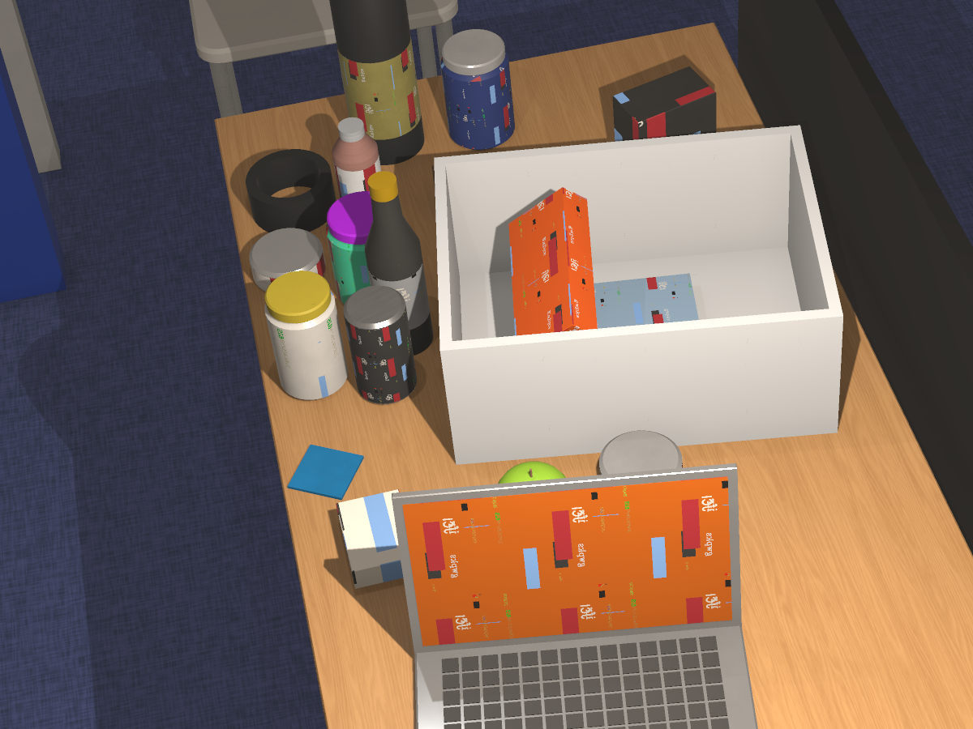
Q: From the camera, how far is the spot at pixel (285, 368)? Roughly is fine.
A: roughly 2.3 m
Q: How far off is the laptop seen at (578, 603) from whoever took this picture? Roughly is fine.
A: roughly 2.0 m
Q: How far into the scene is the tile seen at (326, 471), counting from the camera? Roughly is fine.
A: roughly 2.2 m
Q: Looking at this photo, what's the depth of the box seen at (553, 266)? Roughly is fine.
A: roughly 2.2 m
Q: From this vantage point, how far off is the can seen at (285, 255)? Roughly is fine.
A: roughly 2.4 m
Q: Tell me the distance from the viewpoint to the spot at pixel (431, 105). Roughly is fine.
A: roughly 2.6 m
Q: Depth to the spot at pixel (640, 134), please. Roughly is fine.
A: roughly 2.3 m
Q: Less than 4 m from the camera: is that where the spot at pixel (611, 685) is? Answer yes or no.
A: yes
